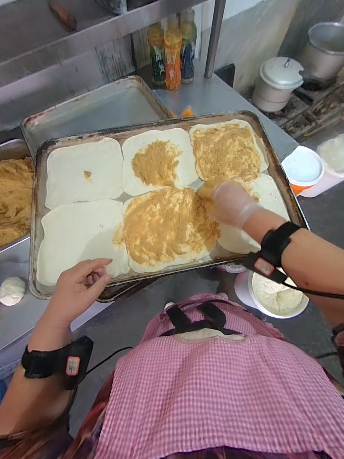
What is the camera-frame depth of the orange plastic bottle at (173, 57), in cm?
73.8
